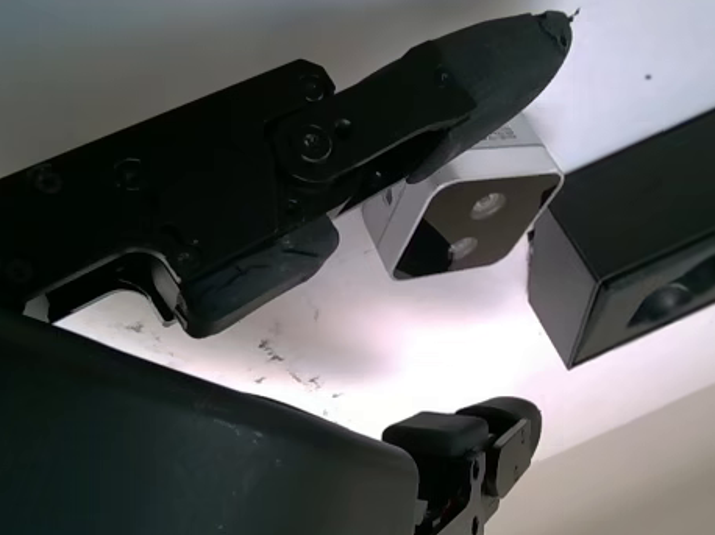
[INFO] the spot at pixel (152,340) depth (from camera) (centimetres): 19.1
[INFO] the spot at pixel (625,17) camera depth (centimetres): 14.9
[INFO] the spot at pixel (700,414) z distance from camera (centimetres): 93.8
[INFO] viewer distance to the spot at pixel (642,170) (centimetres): 18.9
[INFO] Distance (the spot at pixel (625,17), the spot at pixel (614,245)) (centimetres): 6.3
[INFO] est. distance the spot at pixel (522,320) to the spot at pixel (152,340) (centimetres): 17.9
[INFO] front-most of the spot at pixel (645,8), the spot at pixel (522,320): spot at pixel (645,8)
